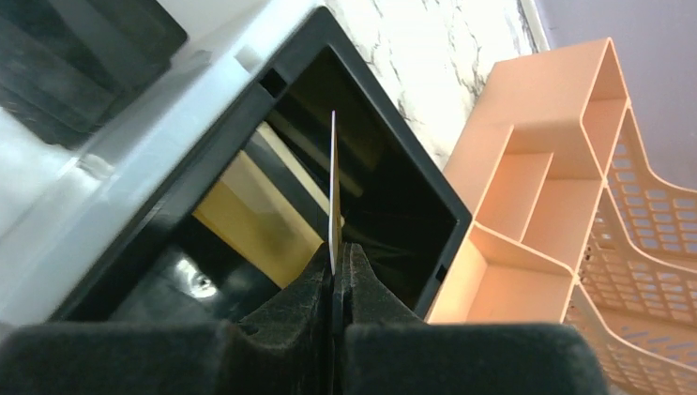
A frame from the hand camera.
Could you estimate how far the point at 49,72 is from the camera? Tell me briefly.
Estimated at 0.144 m.
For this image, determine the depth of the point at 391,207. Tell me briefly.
Approximately 0.210 m.
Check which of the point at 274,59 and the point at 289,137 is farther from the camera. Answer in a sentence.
I think the point at 289,137.
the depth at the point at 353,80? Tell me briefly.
About 0.145 m.
